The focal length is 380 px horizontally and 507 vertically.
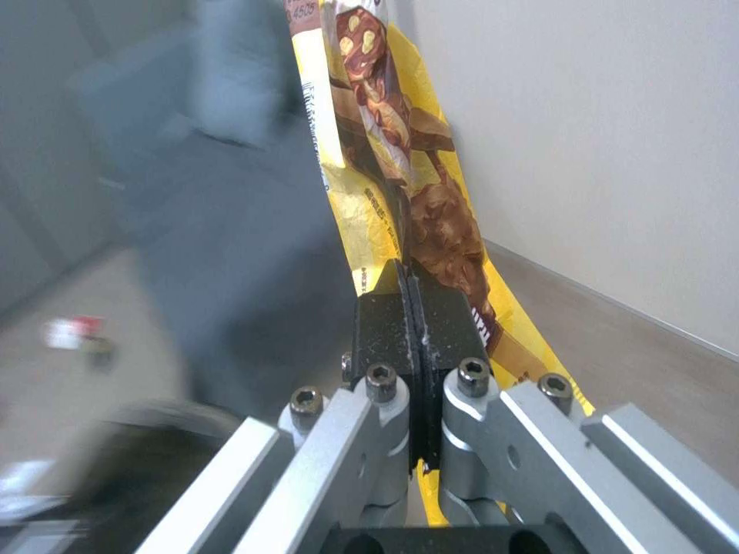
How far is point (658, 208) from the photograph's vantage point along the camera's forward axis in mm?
690

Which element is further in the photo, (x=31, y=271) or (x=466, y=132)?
(x=31, y=271)

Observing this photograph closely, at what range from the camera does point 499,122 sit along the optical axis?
898 mm

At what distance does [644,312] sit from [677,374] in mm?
132

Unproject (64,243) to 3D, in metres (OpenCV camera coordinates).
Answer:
(-1.302, -0.098, 1.581)

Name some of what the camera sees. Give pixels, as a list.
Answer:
- blurred red-and-white packet [73, 333]

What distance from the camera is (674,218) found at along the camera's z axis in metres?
0.676

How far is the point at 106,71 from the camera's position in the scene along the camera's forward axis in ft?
4.699

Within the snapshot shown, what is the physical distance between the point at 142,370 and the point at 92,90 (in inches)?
32.35

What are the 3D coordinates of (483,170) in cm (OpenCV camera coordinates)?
(30.9, -21.4, 102.5)

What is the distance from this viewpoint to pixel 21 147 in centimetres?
139.0

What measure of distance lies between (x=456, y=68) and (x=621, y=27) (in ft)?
1.319

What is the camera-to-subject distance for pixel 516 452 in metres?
0.079

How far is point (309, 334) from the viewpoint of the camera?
2.519 ft

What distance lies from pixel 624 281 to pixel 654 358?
0.466ft

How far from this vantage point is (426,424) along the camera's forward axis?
104mm

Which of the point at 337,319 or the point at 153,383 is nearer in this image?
the point at 337,319

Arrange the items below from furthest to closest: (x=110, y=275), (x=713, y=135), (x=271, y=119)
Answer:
(x=110, y=275) → (x=271, y=119) → (x=713, y=135)
